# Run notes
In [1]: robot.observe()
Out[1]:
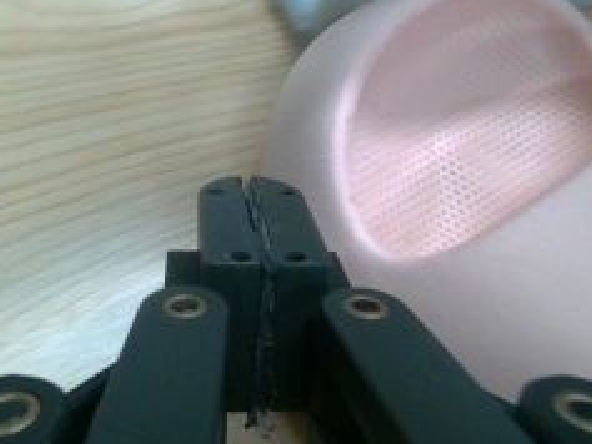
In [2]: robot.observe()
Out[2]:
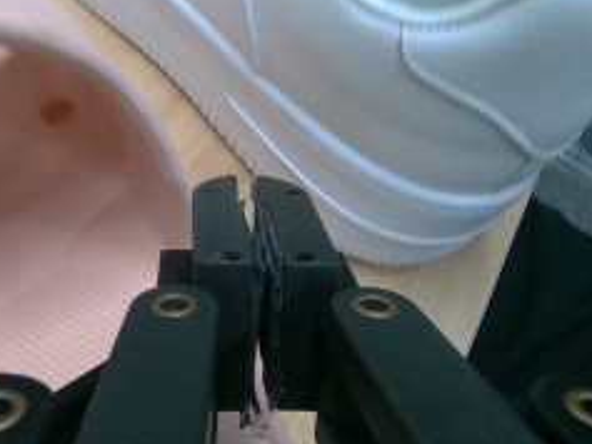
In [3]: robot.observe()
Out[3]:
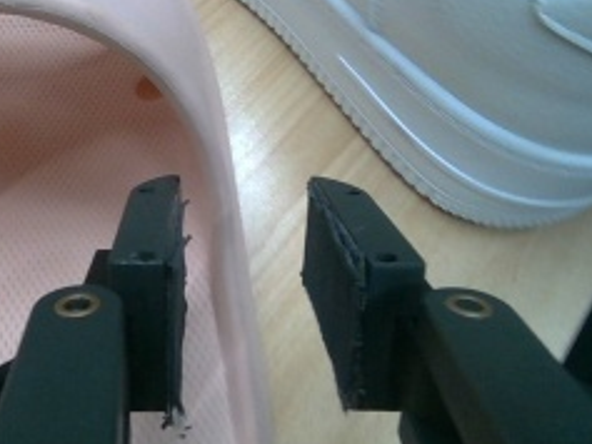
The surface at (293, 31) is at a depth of 7.6 inches.
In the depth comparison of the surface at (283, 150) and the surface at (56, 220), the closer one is the surface at (56, 220).
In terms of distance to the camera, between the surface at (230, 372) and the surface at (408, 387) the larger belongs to the surface at (230, 372).
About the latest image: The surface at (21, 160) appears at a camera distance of 6.2 inches.
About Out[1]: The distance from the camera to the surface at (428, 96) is 4.8 inches.
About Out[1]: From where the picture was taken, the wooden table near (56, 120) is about 4.9 inches away.
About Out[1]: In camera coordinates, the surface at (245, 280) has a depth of 3.1 inches.
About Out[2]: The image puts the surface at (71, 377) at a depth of 5.2 inches.
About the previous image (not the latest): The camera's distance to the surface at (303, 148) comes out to 6.3 inches.
